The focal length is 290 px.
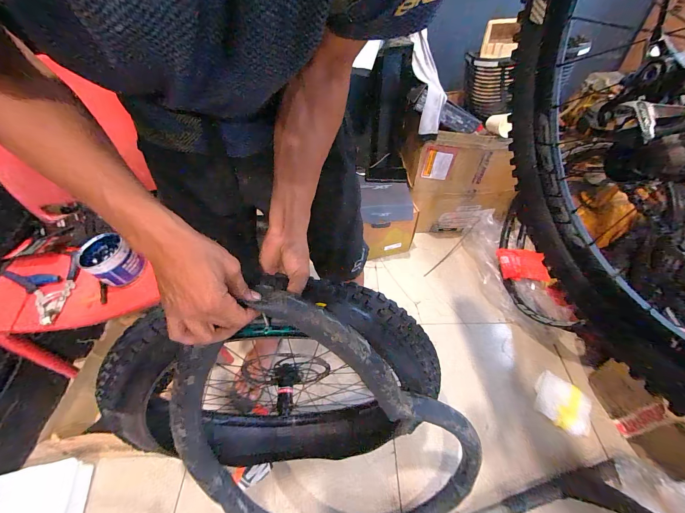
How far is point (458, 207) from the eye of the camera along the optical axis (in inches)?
46.29

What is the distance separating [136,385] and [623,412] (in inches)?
47.88

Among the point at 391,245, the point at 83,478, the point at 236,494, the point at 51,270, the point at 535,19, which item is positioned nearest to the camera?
the point at 535,19

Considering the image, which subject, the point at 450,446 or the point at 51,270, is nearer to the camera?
the point at 51,270

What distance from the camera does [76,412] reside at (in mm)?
808

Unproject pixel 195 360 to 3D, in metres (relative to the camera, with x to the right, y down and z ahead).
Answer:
(-0.193, 0.137, 0.382)

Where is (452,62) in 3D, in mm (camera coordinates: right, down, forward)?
(400, -708, 1058)

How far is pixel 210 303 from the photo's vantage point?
29.6 cm

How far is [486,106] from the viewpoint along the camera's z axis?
1.011 m

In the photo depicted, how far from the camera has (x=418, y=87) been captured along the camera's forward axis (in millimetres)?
939

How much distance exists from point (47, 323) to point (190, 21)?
768mm

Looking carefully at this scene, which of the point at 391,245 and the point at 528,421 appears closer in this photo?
the point at 528,421

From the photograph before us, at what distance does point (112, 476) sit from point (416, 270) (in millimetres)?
1210

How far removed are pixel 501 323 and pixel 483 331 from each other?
8.0cm

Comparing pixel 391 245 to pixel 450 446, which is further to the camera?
pixel 391 245

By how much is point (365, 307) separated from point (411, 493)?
659mm

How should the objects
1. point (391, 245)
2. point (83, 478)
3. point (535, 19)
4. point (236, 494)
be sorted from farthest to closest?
point (391, 245) > point (83, 478) > point (236, 494) > point (535, 19)

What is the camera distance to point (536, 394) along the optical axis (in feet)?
3.006

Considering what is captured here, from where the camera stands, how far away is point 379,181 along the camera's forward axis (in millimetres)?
1120

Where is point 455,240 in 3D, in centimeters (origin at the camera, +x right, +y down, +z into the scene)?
(50.6, -7.2, 129.7)

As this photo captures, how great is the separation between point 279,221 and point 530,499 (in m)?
0.961

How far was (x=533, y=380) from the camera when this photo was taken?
0.946 meters

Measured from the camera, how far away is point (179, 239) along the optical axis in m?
0.299
